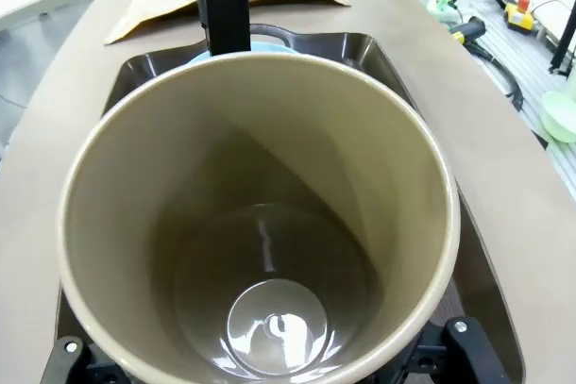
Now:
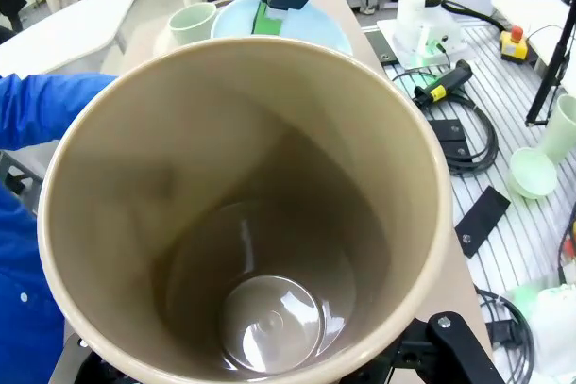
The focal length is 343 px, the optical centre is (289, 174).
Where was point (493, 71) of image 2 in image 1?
[502, 35]
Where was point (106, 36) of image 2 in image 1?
out of view
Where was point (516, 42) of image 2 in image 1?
[523, 13]
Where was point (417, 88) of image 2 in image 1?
hidden
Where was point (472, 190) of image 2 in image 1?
hidden
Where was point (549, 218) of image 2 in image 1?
out of view
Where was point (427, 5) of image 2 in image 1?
out of view
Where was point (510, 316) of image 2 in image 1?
out of view
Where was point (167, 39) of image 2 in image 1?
out of view
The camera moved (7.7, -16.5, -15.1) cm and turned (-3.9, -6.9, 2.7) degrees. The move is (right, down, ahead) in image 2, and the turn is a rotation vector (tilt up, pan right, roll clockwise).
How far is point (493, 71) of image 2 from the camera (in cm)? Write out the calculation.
Match in image 1: (502, 35)
Lens distortion: too large to triangulate
Depth by eye ≈ 79.4 cm
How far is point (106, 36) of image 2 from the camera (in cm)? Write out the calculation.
Match in image 1: out of view, so can't triangulate
Depth by eye ≈ 94.0 cm
